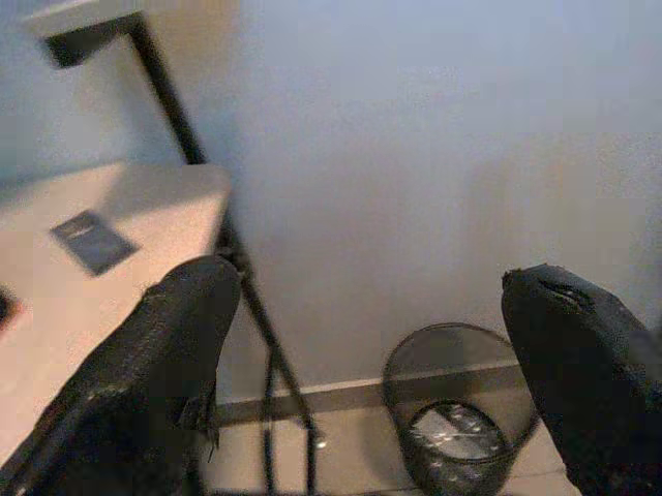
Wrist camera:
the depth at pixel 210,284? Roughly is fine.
Roughly 82 millimetres from the viewpoint.
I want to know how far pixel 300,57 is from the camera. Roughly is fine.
Estimated at 481 millimetres.
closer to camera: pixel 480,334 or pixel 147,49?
Going with pixel 147,49.
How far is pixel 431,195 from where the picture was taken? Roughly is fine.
Roughly 611 millimetres from the viewpoint.
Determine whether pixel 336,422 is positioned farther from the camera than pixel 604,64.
yes
